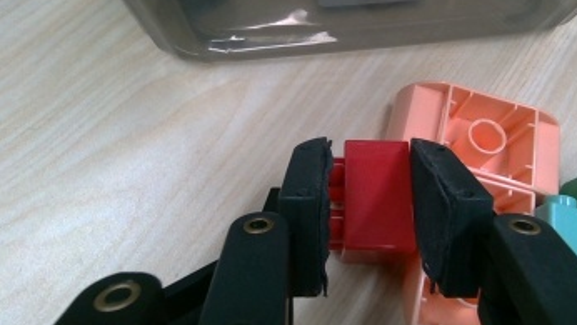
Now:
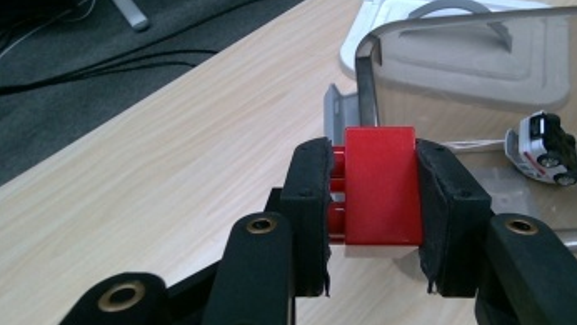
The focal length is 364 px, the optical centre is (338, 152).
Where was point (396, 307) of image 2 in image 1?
[150, 113]
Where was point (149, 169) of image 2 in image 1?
out of view
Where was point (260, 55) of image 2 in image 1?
out of view
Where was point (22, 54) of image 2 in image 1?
out of view
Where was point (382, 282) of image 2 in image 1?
[129, 76]
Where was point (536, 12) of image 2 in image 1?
out of view
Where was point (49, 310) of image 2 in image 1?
out of view
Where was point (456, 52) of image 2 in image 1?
out of view
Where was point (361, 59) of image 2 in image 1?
out of view
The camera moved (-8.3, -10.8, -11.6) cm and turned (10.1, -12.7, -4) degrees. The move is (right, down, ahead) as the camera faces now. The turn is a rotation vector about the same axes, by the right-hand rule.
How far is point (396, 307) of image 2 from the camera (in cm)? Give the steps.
Same point in image 1: (150, 113)
Lens distortion: small
Without the rotation = (150, 113) rotated by (-10.1, 12.7, 4) degrees = (245, 169)
Parallax in x = 245 - 396 = -151 px
Pixels from centre = 245 - 338 = -93 px
Depth = (focal length * move right - pixels from centre * move ahead) / parallax = (364 * (-8.3) - (-93) * (-11.6)) / (-151) = (-3021.2 - 1078.8) / (-151) = -4100 / (-151) = 27.2 cm
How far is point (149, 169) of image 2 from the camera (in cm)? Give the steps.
Same point in image 1: out of view, so can't triangulate
Depth by eye: about 35.6 cm
